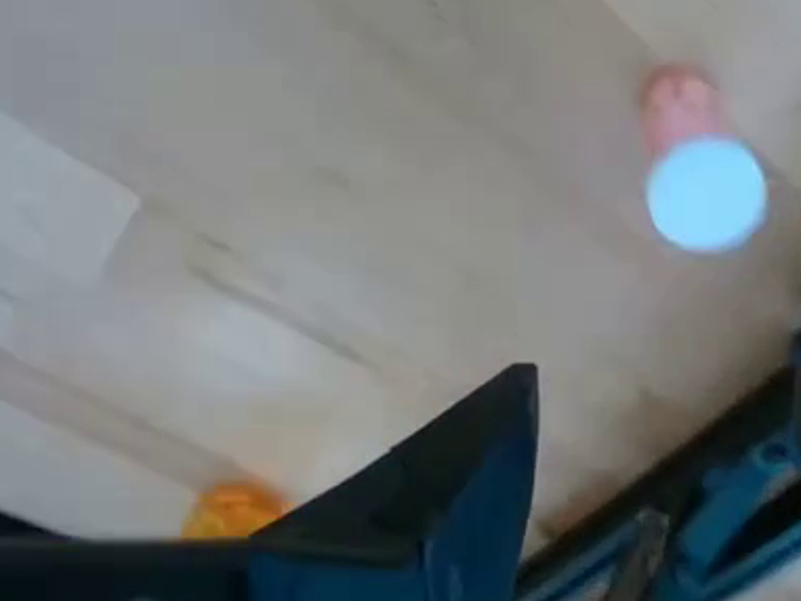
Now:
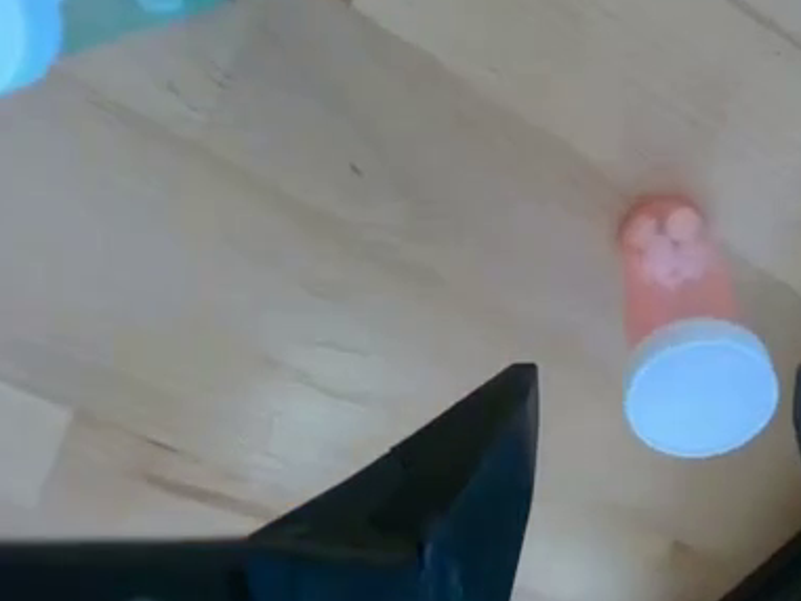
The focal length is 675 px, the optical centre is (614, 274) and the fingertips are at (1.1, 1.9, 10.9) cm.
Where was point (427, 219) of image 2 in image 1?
[480, 58]
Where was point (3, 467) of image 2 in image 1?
[69, 244]
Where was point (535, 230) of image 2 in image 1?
[572, 81]
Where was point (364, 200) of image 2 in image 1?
[431, 34]
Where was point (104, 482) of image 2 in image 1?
[158, 272]
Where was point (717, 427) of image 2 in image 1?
[717, 219]
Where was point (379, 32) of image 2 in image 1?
out of view
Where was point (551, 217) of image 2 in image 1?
[588, 71]
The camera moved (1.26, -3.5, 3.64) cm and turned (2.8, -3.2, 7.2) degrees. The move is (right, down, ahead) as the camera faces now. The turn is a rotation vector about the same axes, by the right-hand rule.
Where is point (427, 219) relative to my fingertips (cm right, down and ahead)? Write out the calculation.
Same point in image 1: (480, 58)
Lens distortion: small
Without the rotation = (480, 58) rotated by (-2.8, 3.2, -7.2) degrees = (497, 111)
Disparity in y = 111 − 219 = -108 px
Pixels from centre = 111 − 274 = -163 px
Depth = (focal length × move down − pixels from centre × move ahead) / disparity = (675 × (-3.5) − (-163) × 3.64) / (-108) = (-2362.5 − (-593.32)) / (-108) = -1769.18 / (-108) = 16.4 cm
Right of the camera = (x − centre x) × depth / focal length = (427 − 614) × 16.4 / 675 = -4.5 cm
Down from the camera = (y − centre y) × depth / focal length = (219 − 274) × 16.4 / 675 = -1.3 cm
Offset = (right, down, depth) − fingertips = (-4.5, -1.3, 16.4) − (1.1, 1.9, 10.9) = (-5.6, -3.2, 5.5) cm
Between the fingers? no
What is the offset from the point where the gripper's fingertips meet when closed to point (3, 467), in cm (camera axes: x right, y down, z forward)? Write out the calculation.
Same point in image 1: (69, 244)
Lens distortion: small
Without the rotation = (69, 244) rotated by (-2.8, 3.2, -7.2) degrees = (130, 341)
Disparity in x = 130 − 3 = 127 px
Pixels from centre = 130 − 614 = -484 px
Depth = (focal length × move right − pixels from centre × move ahead) / disparity = (675 × 1.26 − (-484) × 3.64) / 127 = (850.5 − (-1761.76)) / 127 = 2612.26 / 127 = 20.6 cm
Right of the camera ≈ -19.0 cm
Down from the camera ≈ 6.0 cm
Offset = (right, down, depth) − fingertips = (-19.0, 6.0, 20.6) − (1.1, 1.9, 10.9) = (-20.1, 4.1, 9.7) cm
Between the fingers? no
